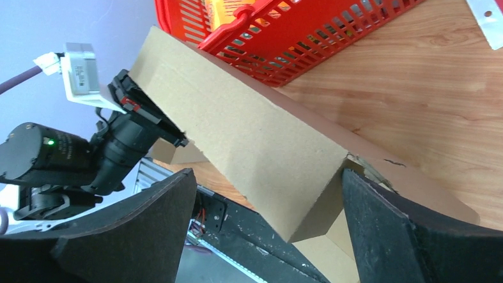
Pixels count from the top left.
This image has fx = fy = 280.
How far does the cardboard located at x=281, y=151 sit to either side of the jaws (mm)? From here, 14 millimeters right.
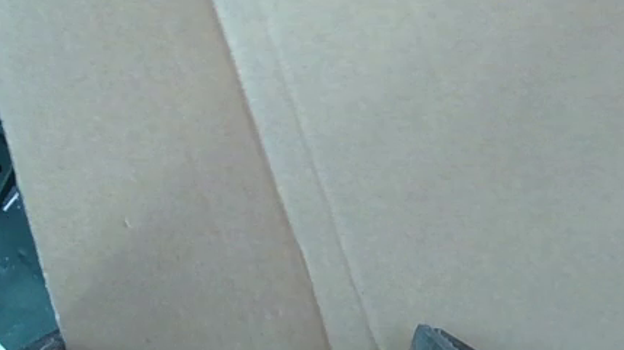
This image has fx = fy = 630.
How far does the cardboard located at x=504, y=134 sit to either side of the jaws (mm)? From here, 76 millimeters right.
